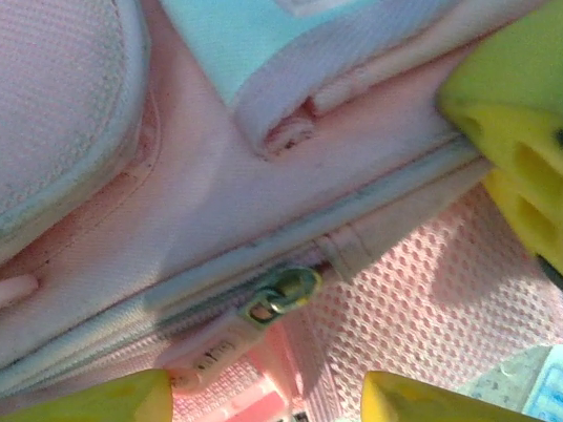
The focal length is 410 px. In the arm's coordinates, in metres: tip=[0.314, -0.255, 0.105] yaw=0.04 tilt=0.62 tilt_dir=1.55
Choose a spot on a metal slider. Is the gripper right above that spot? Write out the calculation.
Metal slider: at (283, 291)
Spot straight below the gripper: (264, 390)
Offset right in the image ≈ 0.003 m
Offset up in the image ≈ 0.023 m
Image right, in the arm's axes = (cos(yaw), sin(yaw)) = (cos(0.04), sin(0.04)) = (0.999, 0.040)
Image up, in the arm's axes = (-sin(yaw), cos(yaw)) = (-0.040, 0.999)
Move = offset right × image right + offset up × image up = 0.003 × (0.999, 0.040) + 0.023 × (-0.040, 0.999) = (0.002, 0.023) m
New position = tip + move = (0.314, -0.255) + (0.002, 0.023) = (0.316, -0.232) m
Distance to move = √(0.002² + 0.023²) = 0.023 m
Lined up (within 0.02 m)? 0.023 ≥ 0.02, so no
